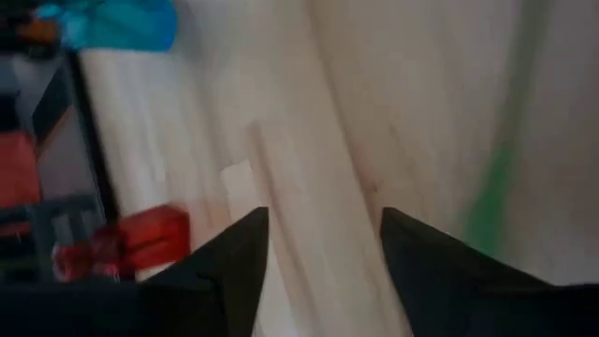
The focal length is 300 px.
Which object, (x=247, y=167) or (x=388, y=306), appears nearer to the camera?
(x=388, y=306)

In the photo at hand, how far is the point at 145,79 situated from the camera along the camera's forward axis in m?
0.344

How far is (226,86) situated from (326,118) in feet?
0.347

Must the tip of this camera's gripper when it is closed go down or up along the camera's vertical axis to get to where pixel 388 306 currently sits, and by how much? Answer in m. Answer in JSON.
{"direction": "down", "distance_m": 0.068}

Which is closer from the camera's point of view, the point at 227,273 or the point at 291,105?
the point at 227,273

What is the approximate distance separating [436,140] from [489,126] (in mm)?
26

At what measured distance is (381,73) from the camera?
7.03 inches

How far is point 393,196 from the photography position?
0.184 m

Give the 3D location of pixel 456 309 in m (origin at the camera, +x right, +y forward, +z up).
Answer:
(0.033, 0.065, -0.030)

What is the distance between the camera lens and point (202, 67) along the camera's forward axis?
0.916ft

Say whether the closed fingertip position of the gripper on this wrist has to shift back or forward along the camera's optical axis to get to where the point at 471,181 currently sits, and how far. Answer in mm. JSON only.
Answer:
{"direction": "forward", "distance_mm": 47}

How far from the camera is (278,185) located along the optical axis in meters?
0.240

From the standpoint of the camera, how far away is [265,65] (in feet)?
0.763

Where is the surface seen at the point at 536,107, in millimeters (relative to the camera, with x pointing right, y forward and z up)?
(107, 137, 29)

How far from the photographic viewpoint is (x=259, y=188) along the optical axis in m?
0.253

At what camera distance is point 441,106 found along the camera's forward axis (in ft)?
0.528

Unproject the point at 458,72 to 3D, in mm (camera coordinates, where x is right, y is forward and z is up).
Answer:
(80, 154, 51)

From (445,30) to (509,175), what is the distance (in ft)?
0.262

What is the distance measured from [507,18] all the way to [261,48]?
0.159m

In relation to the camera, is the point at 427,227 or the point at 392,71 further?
the point at 392,71

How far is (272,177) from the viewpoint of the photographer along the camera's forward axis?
24.3cm

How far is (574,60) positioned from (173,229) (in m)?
0.331

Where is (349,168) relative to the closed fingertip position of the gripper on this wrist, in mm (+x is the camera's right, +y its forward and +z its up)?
(21, 90, 21)

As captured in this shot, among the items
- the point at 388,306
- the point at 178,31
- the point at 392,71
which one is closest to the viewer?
the point at 392,71

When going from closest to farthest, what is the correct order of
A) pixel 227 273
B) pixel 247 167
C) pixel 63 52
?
pixel 227 273 < pixel 247 167 < pixel 63 52

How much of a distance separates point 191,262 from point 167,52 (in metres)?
0.306

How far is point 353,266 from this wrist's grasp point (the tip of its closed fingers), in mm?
111
